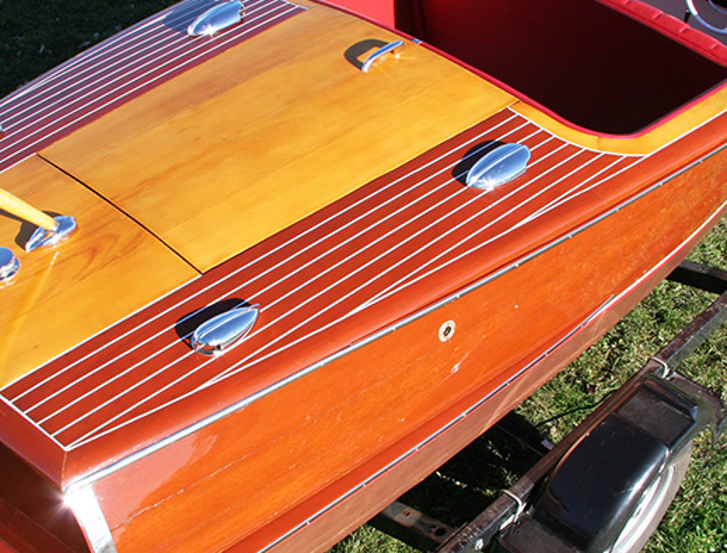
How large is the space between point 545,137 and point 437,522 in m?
1.32

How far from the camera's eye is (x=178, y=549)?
2.41m

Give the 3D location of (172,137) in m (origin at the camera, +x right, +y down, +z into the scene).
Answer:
(-0.63, -0.46, 3.04)

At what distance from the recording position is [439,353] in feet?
9.36

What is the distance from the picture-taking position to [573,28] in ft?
12.9

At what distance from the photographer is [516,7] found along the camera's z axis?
4.09m

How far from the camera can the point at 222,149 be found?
297 centimetres

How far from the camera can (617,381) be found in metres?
4.06

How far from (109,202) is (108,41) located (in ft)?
4.01

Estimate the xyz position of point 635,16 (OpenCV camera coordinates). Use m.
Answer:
(1.08, -1.04, 3.71)

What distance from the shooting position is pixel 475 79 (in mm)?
3257

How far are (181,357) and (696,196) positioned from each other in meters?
2.21

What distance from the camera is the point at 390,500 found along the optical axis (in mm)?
2985

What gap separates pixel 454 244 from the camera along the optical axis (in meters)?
2.80

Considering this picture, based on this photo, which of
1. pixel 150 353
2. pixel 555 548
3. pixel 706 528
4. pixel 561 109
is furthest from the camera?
pixel 561 109

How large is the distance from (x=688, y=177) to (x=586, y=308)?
608 mm

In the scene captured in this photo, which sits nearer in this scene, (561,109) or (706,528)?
(706,528)

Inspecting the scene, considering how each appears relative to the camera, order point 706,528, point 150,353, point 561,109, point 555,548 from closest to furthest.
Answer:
point 150,353 → point 555,548 → point 706,528 → point 561,109

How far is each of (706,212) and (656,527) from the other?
135 centimetres

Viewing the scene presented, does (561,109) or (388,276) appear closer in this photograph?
(388,276)

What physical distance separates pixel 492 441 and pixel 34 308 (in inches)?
78.0

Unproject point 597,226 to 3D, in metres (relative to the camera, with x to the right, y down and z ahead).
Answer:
(0.78, -0.17, 3.09)

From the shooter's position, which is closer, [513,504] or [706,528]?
[513,504]
